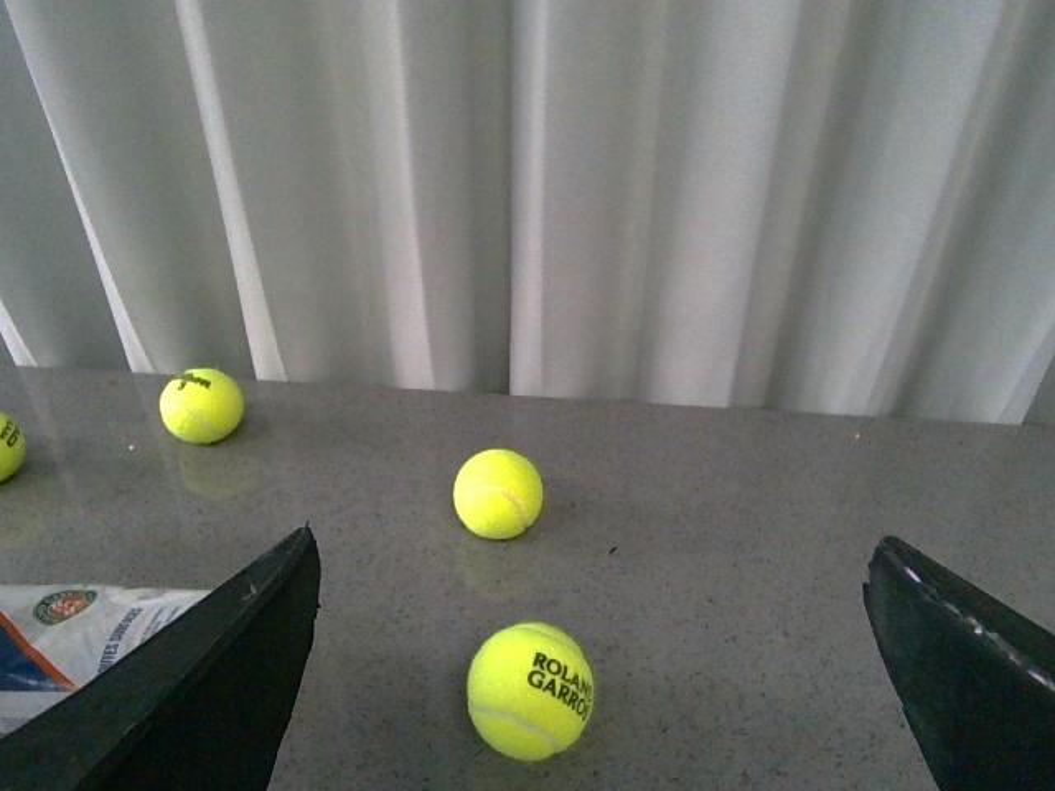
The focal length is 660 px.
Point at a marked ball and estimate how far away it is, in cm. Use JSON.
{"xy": [200, 404], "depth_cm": 57.6}
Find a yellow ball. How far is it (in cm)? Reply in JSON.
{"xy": [529, 688], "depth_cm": 32.8}
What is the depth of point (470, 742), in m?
0.363
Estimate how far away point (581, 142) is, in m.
0.569
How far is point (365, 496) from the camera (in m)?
0.549
